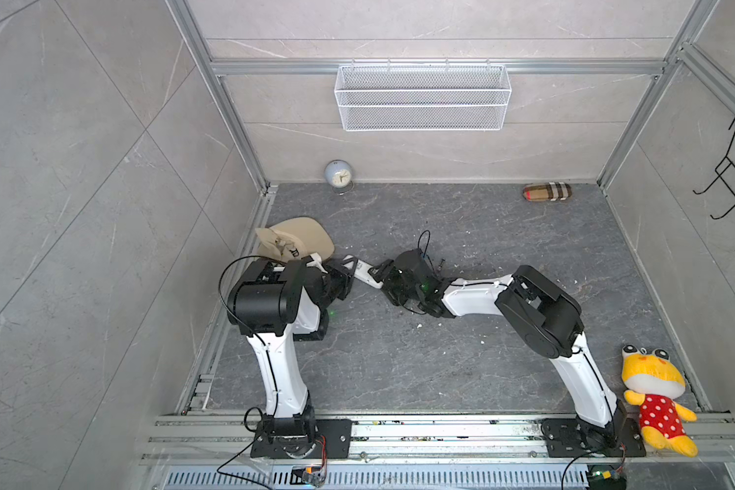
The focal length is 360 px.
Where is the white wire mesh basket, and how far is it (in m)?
(363, 104), 0.953 m
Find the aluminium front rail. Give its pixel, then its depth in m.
(171, 437), 0.763 m
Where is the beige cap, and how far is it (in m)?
(284, 240), 1.043 m
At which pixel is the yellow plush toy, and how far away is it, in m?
(653, 383), 0.764 m
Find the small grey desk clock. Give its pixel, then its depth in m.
(338, 174), 1.159 m
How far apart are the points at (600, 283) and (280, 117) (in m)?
1.036
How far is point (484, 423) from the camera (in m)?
0.785
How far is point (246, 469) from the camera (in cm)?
71.7
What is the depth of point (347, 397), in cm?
80.8
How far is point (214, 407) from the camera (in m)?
0.796
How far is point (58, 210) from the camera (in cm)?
56.1
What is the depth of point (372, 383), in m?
0.827
